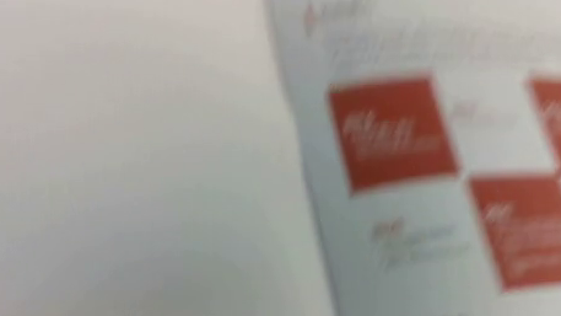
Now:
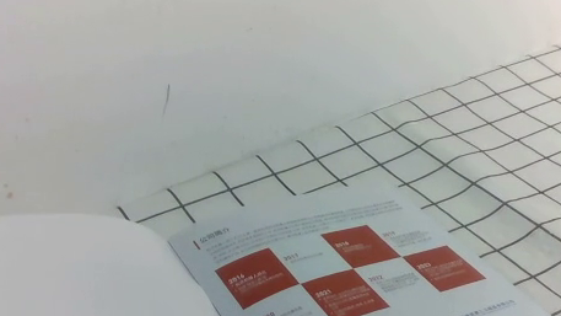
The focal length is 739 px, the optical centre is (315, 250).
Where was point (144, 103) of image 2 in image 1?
out of view
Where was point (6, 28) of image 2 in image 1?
out of view
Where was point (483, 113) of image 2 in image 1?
out of view
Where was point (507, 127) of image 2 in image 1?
out of view
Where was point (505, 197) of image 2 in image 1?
out of view
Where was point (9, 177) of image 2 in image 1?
out of view
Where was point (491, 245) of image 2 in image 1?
out of view
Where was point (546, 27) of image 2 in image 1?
out of view
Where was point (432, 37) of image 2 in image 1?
out of view
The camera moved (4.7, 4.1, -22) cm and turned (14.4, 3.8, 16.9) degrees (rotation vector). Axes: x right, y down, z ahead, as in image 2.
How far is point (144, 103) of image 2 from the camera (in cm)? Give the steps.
In image 1: out of view, so can't triangulate
Depth by eye ≈ 58.8 cm
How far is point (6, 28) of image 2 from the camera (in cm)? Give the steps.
In image 1: out of view, so can't triangulate
Depth by eye ≈ 48.8 cm
